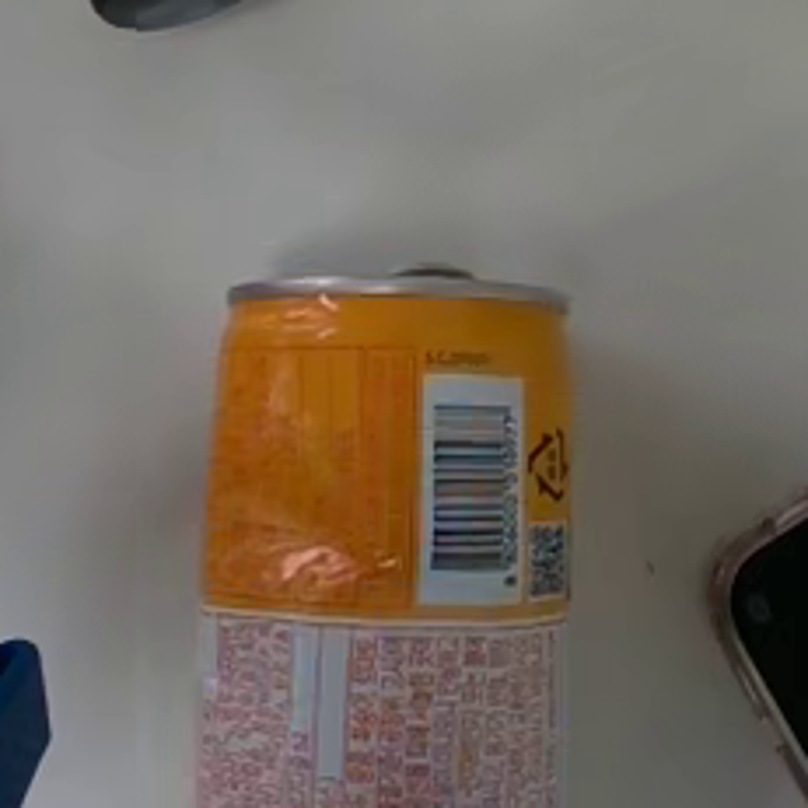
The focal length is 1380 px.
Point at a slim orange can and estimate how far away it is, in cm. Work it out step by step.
Pixel: (379, 788)
Endpoints: (198, 794), (558, 803)
Span in the image = √((558 - 198)² + (803 - 794)²) = 360 px
Real span ≈ 4.9 cm
Depth = focal length · real span / span in the image = 1380 · 4.9 / 360 = 18.8 cm
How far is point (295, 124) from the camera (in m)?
0.24
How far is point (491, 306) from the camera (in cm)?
18.8
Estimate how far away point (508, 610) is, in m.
0.18
